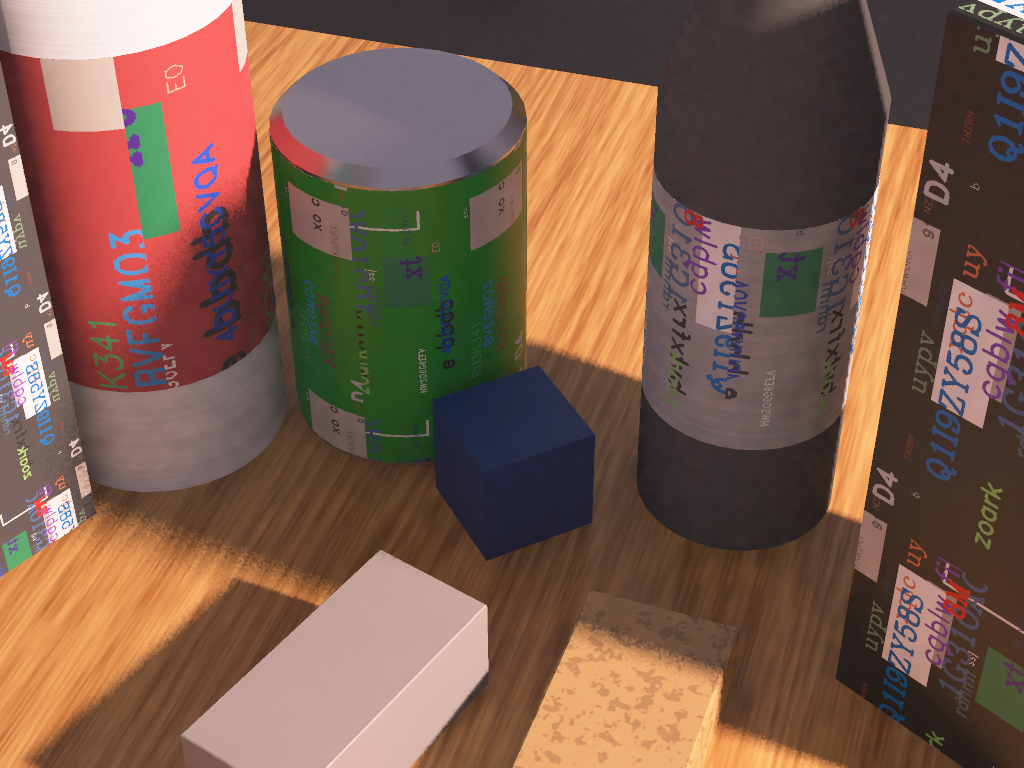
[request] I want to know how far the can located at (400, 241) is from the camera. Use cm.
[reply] around 49.7 cm
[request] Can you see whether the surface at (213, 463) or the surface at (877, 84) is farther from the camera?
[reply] the surface at (213, 463)
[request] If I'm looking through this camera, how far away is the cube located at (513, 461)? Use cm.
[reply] around 50.6 cm
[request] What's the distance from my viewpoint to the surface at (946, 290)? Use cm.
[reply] around 39.4 cm
